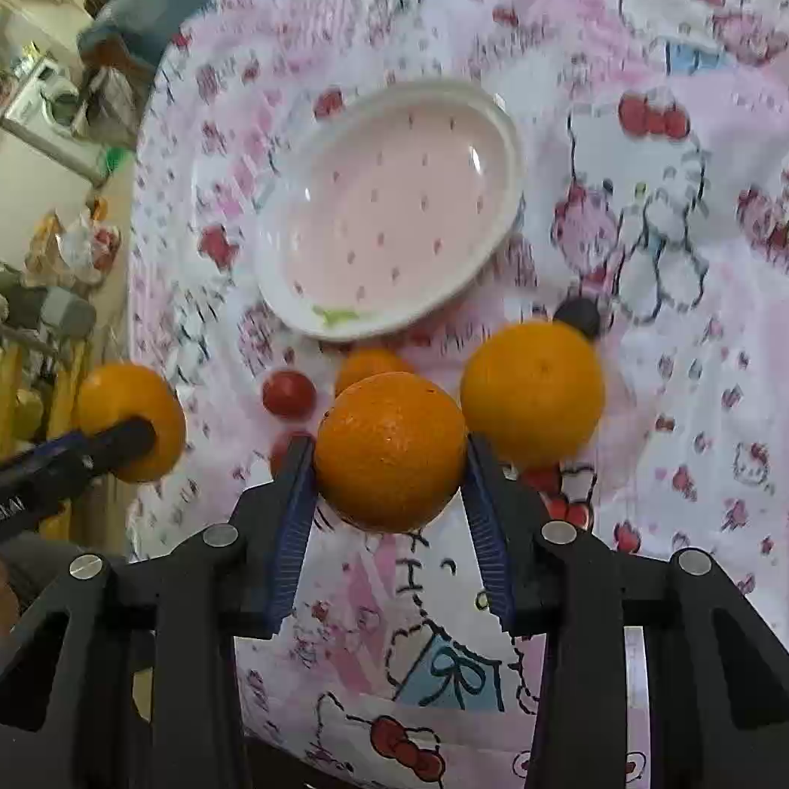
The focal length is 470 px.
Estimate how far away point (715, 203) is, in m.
0.187
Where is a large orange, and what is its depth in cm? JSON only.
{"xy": [392, 435], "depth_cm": 10.2}
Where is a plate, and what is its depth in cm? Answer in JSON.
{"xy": [401, 197], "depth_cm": 30.6}
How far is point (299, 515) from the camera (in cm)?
9.0
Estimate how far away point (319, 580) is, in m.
0.224
